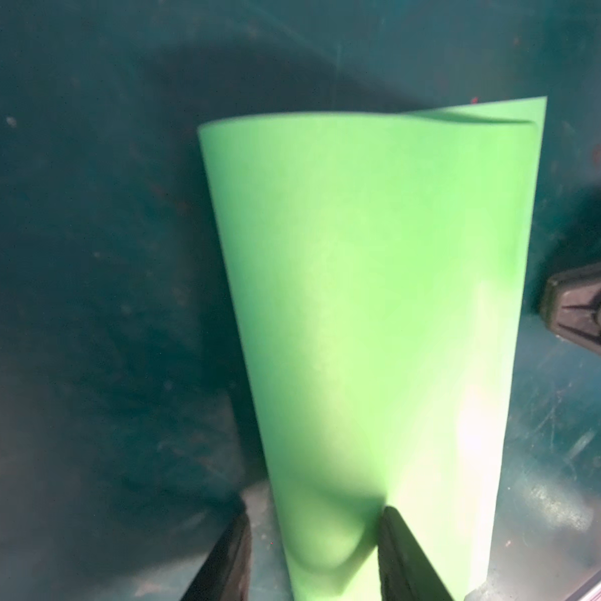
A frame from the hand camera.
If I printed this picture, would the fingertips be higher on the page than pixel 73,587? Yes.
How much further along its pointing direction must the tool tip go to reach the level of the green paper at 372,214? 0.8 centimeters from the fingertips.
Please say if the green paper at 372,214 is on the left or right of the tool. From what I can see, right.
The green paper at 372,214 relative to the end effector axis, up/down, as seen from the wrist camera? Around 7.4 centimeters up, I think.
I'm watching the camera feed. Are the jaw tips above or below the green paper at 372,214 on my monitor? The jaw tips appear below the green paper at 372,214 in the photo.
